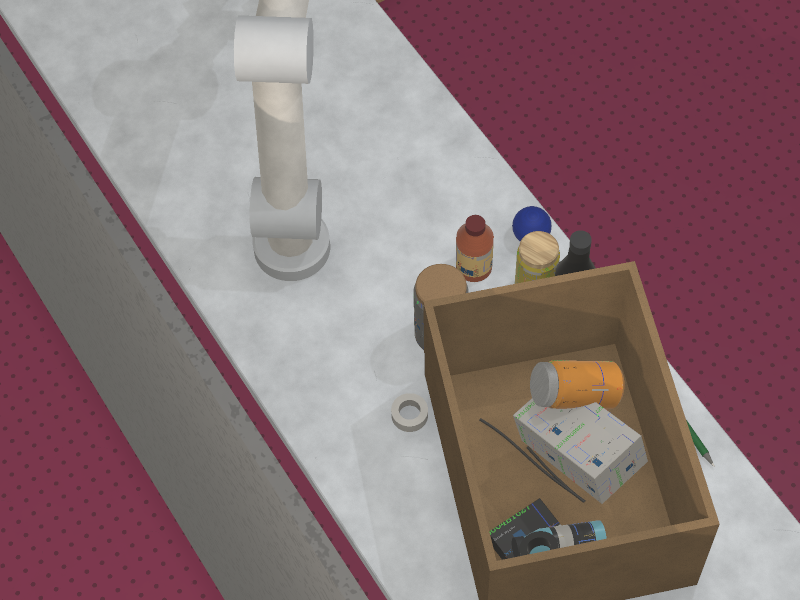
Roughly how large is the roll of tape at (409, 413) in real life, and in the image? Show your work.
True size ≈ 5.8 cm
Edges: (409, 393), (409, 431)
Size in the image = 431 - 393 = 38 px
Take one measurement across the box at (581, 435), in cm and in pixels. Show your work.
True size ≈ 10.3 cm
Edges: (557, 467), (604, 408)
Size in the image = √((604 - 557)² + (467 - 408)²) = 75 px
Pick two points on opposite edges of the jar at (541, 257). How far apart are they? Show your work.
True size ≈ 6.1 cm
Edges: (517, 257), (559, 257)
Size in the image = 559 - 517 = 42 px
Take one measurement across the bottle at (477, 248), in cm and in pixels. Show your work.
True size ≈ 5.4 cm
Edges: (456, 248), (492, 248)
Size in the image = 492 - 456 = 36 px
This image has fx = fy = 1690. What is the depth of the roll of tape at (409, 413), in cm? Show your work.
Depth = focal length · true size / size in the image = 1690 · 5.8 / 38 = 257.9 cm
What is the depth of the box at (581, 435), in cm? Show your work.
Depth = focal length · true size / size in the image = 1690 · 10.3 / 75 = 232.1 cm
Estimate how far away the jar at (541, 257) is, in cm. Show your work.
Depth = focal length · true size / size in the image = 1690 · 6.1 / 42 = 245.5 cm
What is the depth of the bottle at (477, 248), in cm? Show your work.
Depth = focal length · true size / size in the image = 1690 · 5.4 / 36 = 253.5 cm
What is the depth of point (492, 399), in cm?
249.1
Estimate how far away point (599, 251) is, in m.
3.437
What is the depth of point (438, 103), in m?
2.763
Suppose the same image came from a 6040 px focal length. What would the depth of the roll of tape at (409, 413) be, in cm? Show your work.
Depth = focal length · true size / size in the image = 6040 · 5.8 / 38 = 921.9 cm
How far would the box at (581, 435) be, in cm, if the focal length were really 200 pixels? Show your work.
Depth = focal length · true size / size in the image = 200 · 10.3 / 75 = 27.5 cm
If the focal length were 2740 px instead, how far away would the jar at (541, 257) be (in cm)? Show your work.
Depth = focal length · true size / size in the image = 2740 · 6.1 / 42 = 398.0 cm
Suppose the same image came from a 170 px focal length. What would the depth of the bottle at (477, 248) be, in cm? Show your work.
Depth = focal length · true size / size in the image = 170 · 5.4 / 36 = 25.5 cm
